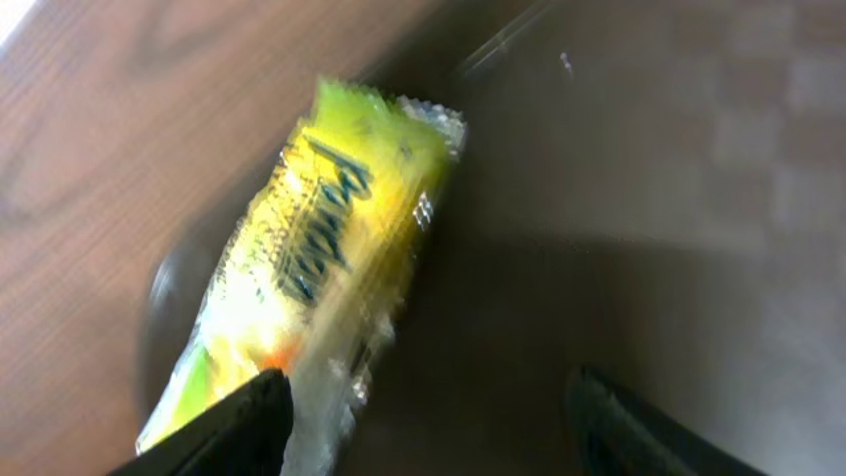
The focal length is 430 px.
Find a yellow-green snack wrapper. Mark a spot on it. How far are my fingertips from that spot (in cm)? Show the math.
Where the fingertips would meet: at (421, 390), depth ≈ 9.5 cm
Yellow-green snack wrapper: at (312, 273), depth ≈ 10.7 cm
Ahead = object depth − fingertip depth = 10.7 − 9.5 = 1.2 cm
Right of the fingertips ≈ -2.7 cm
Down from the fingertips ≈ -2.5 cm
Total distance = √(ahead² + right² + down²) = √(1.2² + (-2.7)² + (-2.5)²) = 3.9 cm
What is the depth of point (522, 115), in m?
0.12
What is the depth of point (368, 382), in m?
0.12
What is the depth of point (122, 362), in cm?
15.8
